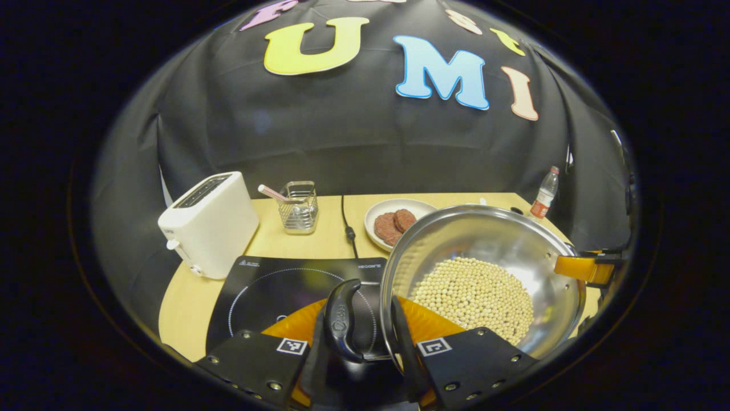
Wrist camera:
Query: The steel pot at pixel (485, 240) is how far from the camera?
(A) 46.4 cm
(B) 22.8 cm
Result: B
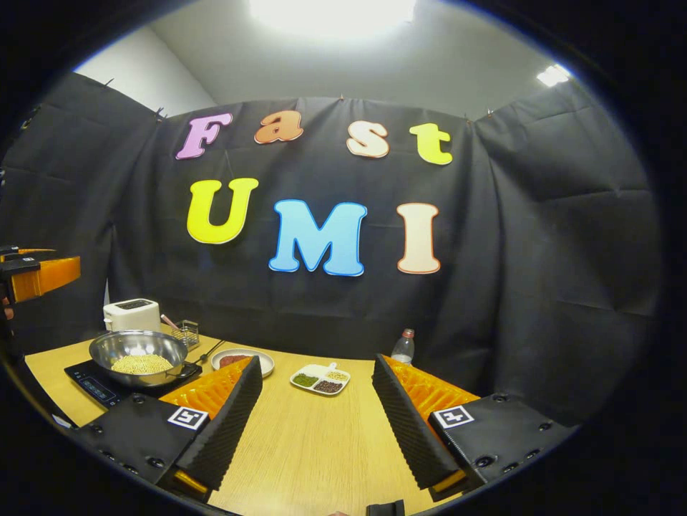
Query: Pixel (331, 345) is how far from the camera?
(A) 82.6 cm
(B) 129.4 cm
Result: A
